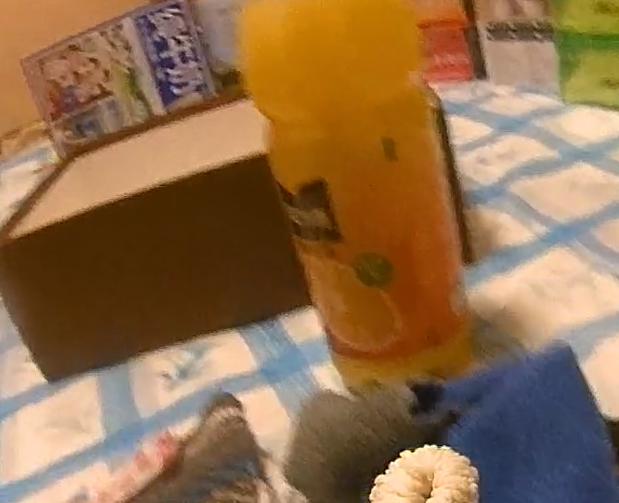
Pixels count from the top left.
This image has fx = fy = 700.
Query: The surface at [434, 424] is less than 9 centimeters from camera, true? Return a boolean.
Result: False
Query: closer to camera: the surface at [204, 353] or the surface at [542, 465]?
Result: surface at [542, 465]
Query: I want to know how far the surface at [218, 33] is from the camera. Measure in cm. A rough figure will do. Number only.
Result: 112
Query: Find the distance between the surface at [93, 397] and the camera. Measure in cm. A rough figure will do. Number only.
Result: 47
